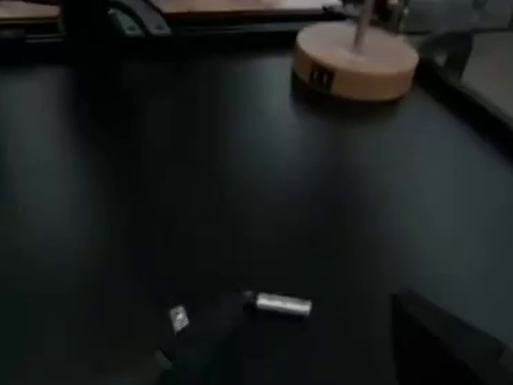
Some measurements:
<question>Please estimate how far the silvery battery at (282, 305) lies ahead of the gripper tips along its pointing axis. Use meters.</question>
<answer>0.144 meters</answer>
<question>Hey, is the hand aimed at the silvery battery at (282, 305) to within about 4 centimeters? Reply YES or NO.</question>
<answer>NO</answer>
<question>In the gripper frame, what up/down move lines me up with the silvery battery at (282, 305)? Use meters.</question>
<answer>down: 0.081 meters</answer>
